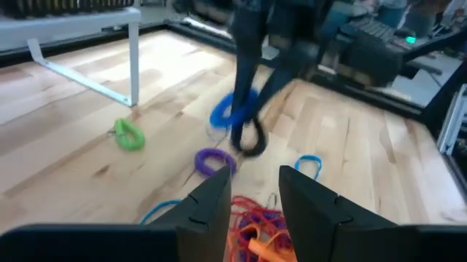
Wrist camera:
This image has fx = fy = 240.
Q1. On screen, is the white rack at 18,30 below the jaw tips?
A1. No.

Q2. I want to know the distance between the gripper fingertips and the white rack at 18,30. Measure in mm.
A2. That's about 226 millimetres.

